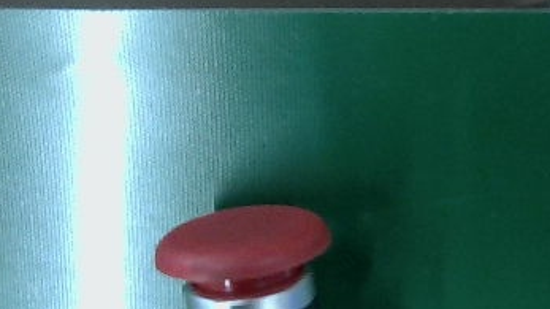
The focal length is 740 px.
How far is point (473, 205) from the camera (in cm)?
17.3
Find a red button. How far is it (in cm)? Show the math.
Position in the image: (241, 252)
Opposite edges: (155, 262), (329, 243)
Apparent size = √((329 - 155)² + (262 - 243)²) = 175 px
Physical size ≈ 3.8 cm
Distance from the camera = focal length · physical size / apparent size = 740 · 3.8 / 175 = 16.1 cm
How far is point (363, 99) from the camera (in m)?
0.173
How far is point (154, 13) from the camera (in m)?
0.176
